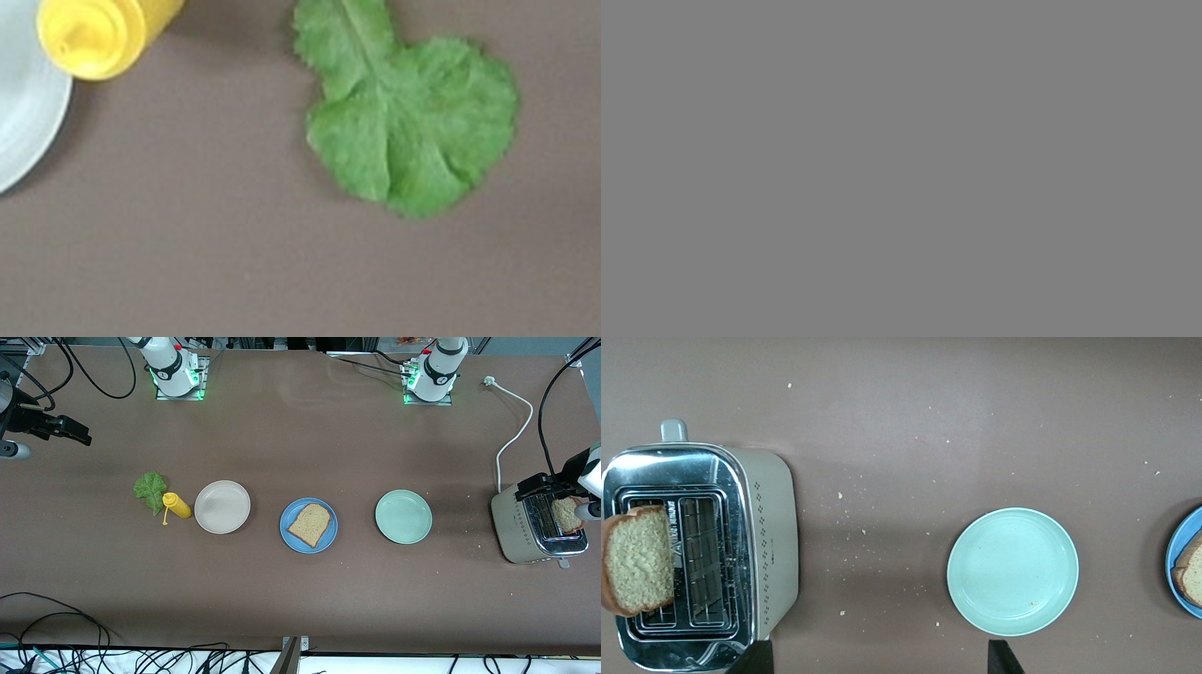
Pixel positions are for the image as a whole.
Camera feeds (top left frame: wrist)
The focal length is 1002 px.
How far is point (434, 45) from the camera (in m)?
0.572
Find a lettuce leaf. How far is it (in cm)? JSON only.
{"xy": [401, 104], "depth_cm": 58.1}
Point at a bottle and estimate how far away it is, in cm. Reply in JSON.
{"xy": [107, 9], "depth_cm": 41.4}
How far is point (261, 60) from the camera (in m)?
0.581
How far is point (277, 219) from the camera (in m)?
0.608
